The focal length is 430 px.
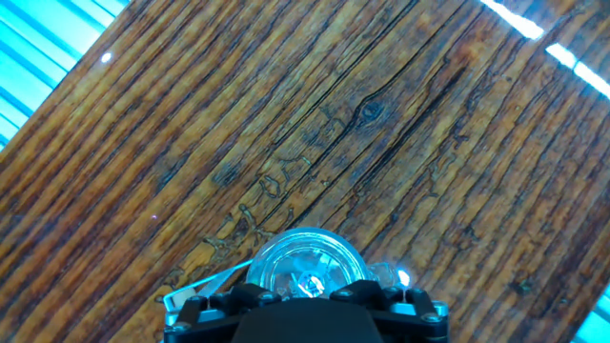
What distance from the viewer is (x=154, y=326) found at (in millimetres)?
452

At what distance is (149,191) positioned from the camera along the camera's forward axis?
0.464 metres

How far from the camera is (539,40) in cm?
49.3

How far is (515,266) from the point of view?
0.471 metres

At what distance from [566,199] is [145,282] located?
46.7cm

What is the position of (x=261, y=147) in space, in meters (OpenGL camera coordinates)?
(-0.052, 0.033, -0.472)

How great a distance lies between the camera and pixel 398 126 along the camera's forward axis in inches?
18.88

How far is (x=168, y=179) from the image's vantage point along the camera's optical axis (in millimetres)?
466

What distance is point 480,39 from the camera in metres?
0.491

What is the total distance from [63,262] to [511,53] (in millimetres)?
541

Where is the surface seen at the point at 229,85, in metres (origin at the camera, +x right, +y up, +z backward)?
(-0.088, 0.102, -0.477)

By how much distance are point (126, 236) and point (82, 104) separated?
0.152 metres

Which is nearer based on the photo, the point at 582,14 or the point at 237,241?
the point at 237,241

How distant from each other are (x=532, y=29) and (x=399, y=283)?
326mm

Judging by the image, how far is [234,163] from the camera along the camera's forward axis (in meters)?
0.470

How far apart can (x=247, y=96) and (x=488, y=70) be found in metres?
0.273

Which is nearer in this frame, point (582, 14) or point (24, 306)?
point (24, 306)

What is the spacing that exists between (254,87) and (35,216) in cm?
27.1

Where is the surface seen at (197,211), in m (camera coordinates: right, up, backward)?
(-0.120, -0.036, -0.464)

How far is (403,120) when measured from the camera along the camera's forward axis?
0.480 meters
